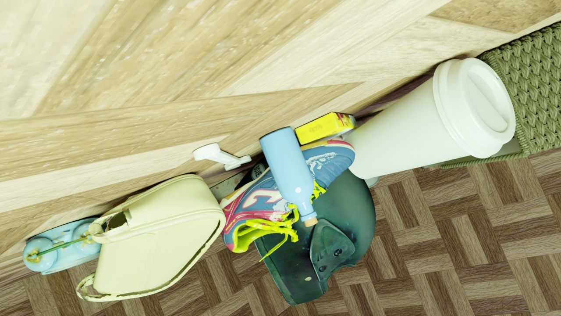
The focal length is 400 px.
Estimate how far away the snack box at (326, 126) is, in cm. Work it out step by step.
Opposite edges: (297, 139), (353, 116)
Physical size across the view ≈ 9.4 cm
Size in the image = √((353 − 297)² + (139 − 116)²) = 61 px
Distance from the camera = focal length × physical size ÷ size in the image = 400 × 9.4 ÷ 61 = 61.6 cm
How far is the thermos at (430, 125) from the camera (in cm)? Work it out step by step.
Opposite edges: (345, 138), (514, 108)
Physical size across the view ≈ 24.4 cm
Size in the image = √((514 − 345)² + (138 − 108)²) = 172 px
Distance from the camera = focal length × physical size ÷ size in the image = 400 × 24.4 ÷ 172 = 56.7 cm
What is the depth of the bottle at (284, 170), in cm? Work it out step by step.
Opposite edges: (274, 131), (312, 226)
Physical size across the view ≈ 13.5 cm
Size in the image = √((312 − 274)² + (226 − 131)²) = 102 px
Distance from the camera = focal length × physical size ÷ size in the image = 400 × 13.5 ÷ 102 = 52.9 cm
